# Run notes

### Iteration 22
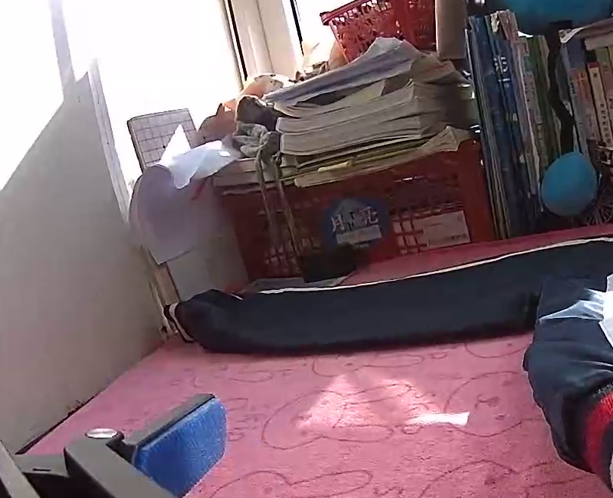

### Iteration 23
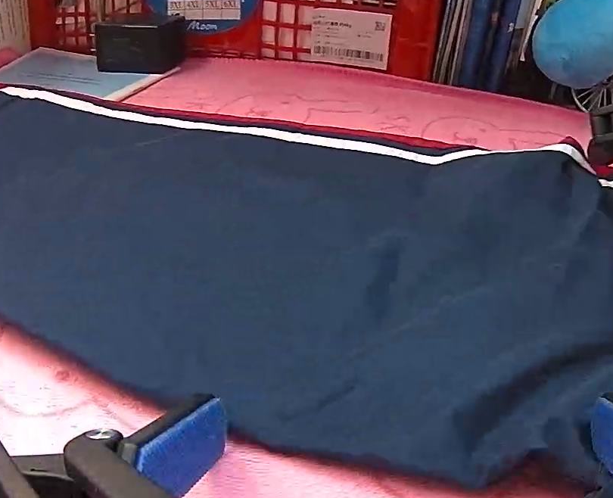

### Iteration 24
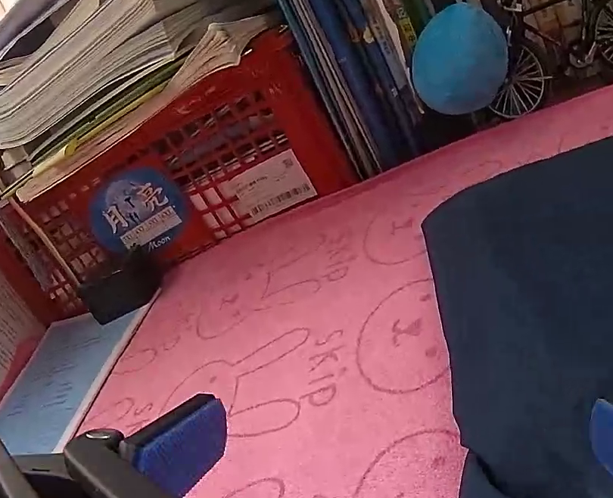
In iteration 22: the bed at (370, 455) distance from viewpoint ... 322 mm.
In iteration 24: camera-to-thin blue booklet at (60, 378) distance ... 439 mm.
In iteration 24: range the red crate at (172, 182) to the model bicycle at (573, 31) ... 340 mm.
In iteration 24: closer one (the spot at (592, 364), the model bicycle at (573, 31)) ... The spot at (592, 364).
